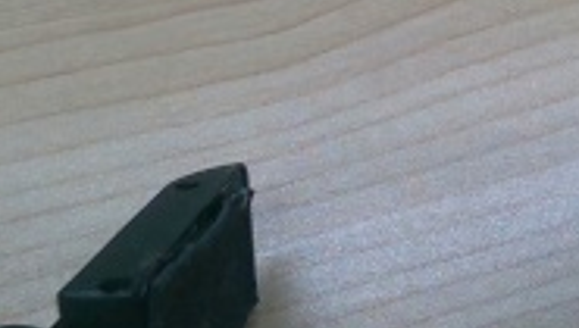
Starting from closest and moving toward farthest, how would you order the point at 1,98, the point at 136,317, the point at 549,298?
the point at 136,317, the point at 549,298, the point at 1,98

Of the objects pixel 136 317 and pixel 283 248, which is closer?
pixel 136 317

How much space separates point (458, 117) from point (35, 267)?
0.245ft

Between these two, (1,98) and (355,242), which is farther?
(1,98)

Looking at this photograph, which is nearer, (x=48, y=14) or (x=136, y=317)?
(x=136, y=317)

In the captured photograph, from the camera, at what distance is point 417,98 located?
4.85 inches

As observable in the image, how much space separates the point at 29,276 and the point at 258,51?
0.06 meters

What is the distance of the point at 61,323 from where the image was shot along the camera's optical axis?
68mm

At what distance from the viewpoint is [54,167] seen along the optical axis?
12.7 cm

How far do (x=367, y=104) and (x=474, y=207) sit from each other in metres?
0.03

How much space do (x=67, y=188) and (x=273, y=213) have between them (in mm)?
36

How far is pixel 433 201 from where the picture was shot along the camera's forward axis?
0.11 meters

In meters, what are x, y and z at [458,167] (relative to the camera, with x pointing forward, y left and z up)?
(0.115, -0.029, -0.001)

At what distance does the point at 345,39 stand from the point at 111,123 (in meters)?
0.05

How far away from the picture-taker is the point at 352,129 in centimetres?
12.2

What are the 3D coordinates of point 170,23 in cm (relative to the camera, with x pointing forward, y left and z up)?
(14.1, 2.3, 2.8)

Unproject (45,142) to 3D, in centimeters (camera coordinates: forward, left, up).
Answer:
(13.0, 4.2, 0.4)

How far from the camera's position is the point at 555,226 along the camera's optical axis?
0.11m

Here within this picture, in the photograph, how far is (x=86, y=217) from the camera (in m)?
0.12

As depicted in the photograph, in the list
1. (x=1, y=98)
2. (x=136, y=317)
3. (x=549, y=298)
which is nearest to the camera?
(x=136, y=317)

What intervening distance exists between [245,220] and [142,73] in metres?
0.06

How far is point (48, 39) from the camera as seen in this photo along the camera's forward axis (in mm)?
143

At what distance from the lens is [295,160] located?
120 millimetres
